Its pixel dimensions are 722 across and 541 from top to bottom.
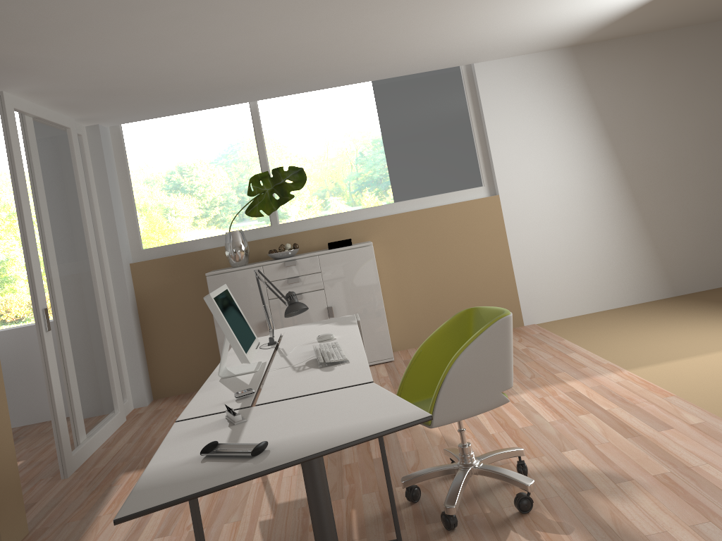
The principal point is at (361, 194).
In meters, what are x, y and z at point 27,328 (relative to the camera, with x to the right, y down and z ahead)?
(-3.13, 1.26, 5.81)

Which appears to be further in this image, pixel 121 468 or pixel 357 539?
pixel 121 468

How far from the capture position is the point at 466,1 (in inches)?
162

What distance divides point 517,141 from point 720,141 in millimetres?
2063

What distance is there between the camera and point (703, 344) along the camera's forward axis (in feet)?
14.6

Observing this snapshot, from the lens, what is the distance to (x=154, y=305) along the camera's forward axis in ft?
19.3

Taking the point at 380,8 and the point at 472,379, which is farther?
the point at 380,8

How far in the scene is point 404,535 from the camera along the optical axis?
262 cm

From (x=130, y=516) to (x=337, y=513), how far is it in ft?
4.96

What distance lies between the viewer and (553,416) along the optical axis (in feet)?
11.9

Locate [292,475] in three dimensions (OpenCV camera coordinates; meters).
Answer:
(-0.38, 1.57, 3.47)

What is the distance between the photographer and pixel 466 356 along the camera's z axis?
2691 millimetres

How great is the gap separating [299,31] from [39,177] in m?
2.21

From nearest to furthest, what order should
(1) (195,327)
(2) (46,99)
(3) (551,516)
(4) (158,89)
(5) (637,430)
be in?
(3) (551,516) → (5) (637,430) → (2) (46,99) → (4) (158,89) → (1) (195,327)

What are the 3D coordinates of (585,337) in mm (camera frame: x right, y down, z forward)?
(1892, 1214, 5228)

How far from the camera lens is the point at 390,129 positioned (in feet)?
20.3

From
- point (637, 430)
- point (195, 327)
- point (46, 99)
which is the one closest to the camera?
point (637, 430)

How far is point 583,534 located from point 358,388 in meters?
1.02

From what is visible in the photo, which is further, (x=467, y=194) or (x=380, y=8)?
(x=467, y=194)

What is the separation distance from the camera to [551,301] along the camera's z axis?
19.9 feet

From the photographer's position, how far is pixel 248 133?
240 inches

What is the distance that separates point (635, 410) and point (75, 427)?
3698 mm

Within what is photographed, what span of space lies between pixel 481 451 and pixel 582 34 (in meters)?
3.98
